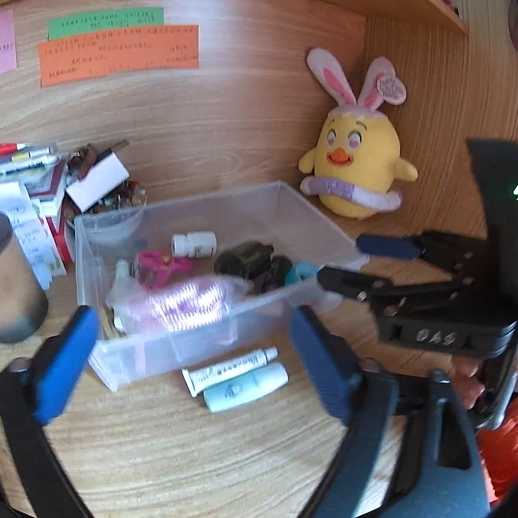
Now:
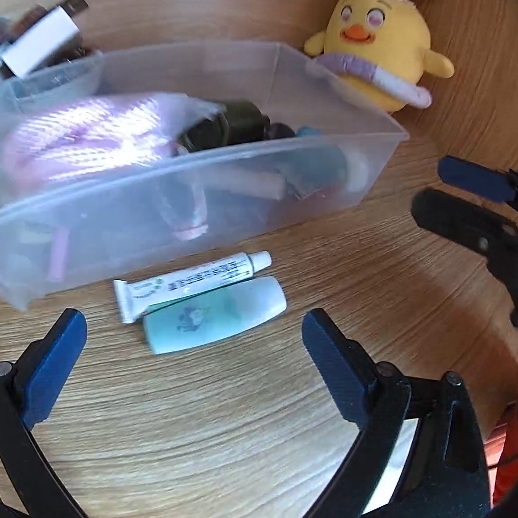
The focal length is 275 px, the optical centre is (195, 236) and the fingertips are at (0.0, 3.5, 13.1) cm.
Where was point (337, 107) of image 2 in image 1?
[320, 237]
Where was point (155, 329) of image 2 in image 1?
[211, 398]
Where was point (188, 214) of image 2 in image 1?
[228, 331]
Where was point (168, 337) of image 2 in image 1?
[219, 402]
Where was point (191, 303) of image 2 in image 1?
[232, 382]
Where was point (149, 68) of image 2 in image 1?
[185, 212]
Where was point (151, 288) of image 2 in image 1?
[206, 374]
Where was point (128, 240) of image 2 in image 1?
[192, 347]
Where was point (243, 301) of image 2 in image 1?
[262, 379]
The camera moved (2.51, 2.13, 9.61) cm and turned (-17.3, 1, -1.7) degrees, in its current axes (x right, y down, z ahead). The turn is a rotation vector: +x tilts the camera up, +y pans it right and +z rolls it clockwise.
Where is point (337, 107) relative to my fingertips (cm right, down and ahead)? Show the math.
Match in image 1: (320, 237)
Lens distortion: too large to triangulate
Depth ≈ 17.9 cm
Right of the camera ≈ 11.2 cm
Down from the camera ≈ -10.2 cm
From the fingertips = (right, down, depth) - fingertips = (11.2, -10.2, 17.9) - (0.0, 3.5, 13.1) = (11.2, -13.7, 4.8) cm
Would closing now pinch that exact spot? no
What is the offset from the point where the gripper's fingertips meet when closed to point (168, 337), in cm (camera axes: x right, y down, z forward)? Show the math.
Match in image 1: (219, 402)
Lens distortion: too large to triangulate
Depth ≈ 12.2 cm
Right of the camera ≈ -1.2 cm
Down from the camera ≈ 4.8 cm
From the fingertips = (right, down, depth) - fingertips = (-1.2, 4.8, 12.2) - (0.0, 3.5, 13.1) = (-1.2, 1.3, -0.9) cm
Would closing now pinch that exact spot? maybe
